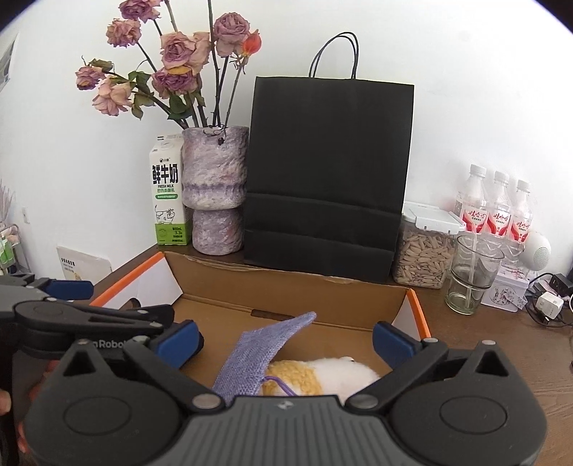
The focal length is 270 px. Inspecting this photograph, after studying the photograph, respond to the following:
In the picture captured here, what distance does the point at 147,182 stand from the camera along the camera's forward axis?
624 millimetres

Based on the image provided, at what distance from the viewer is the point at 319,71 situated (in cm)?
44.0

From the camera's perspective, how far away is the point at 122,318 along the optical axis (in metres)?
0.13

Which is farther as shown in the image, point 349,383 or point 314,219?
point 314,219

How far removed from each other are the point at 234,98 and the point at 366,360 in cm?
52.0

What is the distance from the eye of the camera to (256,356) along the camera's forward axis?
18.7 centimetres

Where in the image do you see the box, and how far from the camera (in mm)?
[416, 305], 249 mm

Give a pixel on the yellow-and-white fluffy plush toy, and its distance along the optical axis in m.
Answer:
(322, 377), 0.183 m

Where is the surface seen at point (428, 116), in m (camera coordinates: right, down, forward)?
(0.263, -0.224, 0.419)

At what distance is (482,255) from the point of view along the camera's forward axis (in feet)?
1.02

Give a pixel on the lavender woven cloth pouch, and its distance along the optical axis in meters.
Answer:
(257, 356), 0.186 meters

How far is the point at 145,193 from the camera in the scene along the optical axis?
638 millimetres

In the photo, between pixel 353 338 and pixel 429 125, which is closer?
pixel 353 338

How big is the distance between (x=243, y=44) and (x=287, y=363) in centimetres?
35.4

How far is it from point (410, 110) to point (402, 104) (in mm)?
14

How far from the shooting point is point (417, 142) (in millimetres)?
441

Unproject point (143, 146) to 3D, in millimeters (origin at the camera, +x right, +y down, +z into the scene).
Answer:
(-365, -231, 595)

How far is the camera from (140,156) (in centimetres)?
60.6

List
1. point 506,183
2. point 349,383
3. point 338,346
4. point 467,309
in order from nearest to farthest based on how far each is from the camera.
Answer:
point 349,383 < point 338,346 < point 467,309 < point 506,183

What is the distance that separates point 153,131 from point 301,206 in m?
0.44
